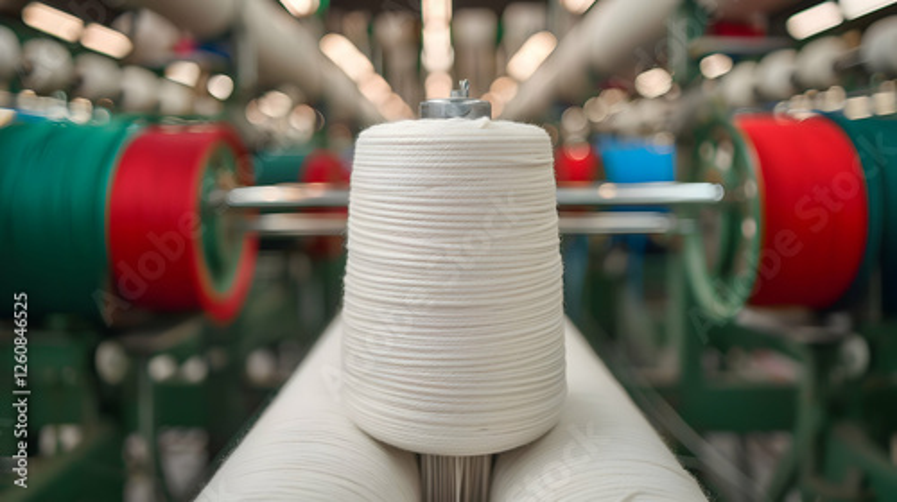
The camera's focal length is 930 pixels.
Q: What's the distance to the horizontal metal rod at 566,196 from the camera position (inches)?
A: 34.6 in
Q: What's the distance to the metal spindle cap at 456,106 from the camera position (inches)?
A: 22.6 in
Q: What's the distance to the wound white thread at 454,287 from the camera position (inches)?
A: 21.7 in
